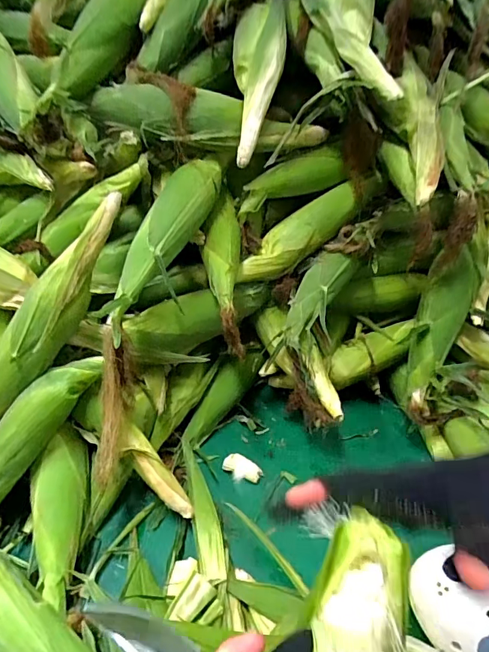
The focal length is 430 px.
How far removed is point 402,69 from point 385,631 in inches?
24.60

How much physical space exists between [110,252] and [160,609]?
460mm

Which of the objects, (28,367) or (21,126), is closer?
(28,367)

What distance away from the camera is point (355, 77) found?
56.0 cm

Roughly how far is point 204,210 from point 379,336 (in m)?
0.355

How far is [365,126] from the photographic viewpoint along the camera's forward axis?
587mm

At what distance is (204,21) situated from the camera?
608 millimetres

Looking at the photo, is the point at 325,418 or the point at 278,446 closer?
the point at 325,418

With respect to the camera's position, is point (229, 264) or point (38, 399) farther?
point (229, 264)

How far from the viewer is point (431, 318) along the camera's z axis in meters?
0.657

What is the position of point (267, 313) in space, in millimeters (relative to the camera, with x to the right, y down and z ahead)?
(37, -20, 694)

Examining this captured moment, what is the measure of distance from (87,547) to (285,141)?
60.6cm

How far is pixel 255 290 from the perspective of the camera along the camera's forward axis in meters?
0.653

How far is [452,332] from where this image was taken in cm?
65.0

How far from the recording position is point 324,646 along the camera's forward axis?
0.194m

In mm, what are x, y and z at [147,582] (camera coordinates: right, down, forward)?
(-110, 293, 482)

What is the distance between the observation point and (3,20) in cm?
71.1

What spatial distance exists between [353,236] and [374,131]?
14.1 cm

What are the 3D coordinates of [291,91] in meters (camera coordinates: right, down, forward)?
(0.073, -0.369, 0.690)

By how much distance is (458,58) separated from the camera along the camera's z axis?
26.87 inches

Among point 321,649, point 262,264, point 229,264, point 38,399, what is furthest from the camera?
point 262,264

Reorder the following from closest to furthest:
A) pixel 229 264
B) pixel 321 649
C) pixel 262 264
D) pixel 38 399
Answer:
1. pixel 321 649
2. pixel 38 399
3. pixel 229 264
4. pixel 262 264

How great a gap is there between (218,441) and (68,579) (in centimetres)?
27.4
